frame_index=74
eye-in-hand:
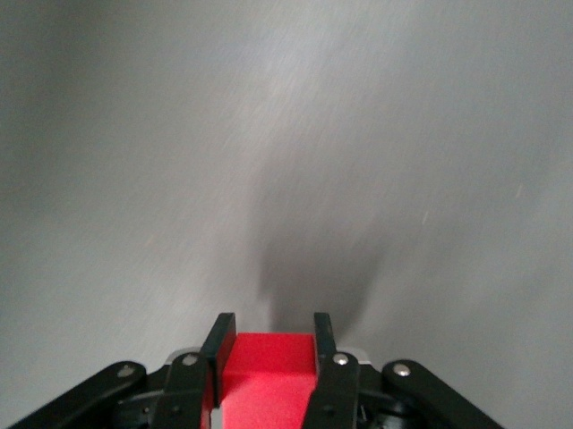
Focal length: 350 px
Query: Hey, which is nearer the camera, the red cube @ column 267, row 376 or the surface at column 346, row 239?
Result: red cube @ column 267, row 376
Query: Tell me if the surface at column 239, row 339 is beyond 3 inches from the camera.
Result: yes
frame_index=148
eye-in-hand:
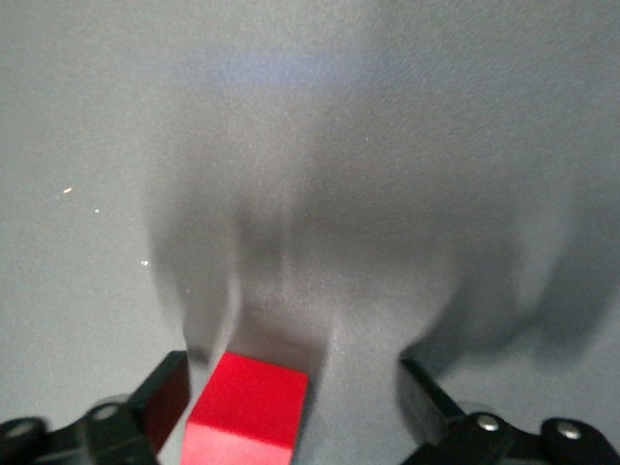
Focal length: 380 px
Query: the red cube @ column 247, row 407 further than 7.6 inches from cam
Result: no
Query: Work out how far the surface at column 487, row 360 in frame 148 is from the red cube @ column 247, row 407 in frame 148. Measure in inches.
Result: 3.3
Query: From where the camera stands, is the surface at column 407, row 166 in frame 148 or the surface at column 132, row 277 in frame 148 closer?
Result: surface at column 407, row 166 in frame 148
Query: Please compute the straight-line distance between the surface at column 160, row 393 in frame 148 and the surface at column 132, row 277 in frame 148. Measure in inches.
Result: 1.7
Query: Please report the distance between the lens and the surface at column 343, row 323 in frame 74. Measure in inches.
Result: 7.3
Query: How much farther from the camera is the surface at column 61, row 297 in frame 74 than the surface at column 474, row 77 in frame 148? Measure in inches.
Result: 3.4
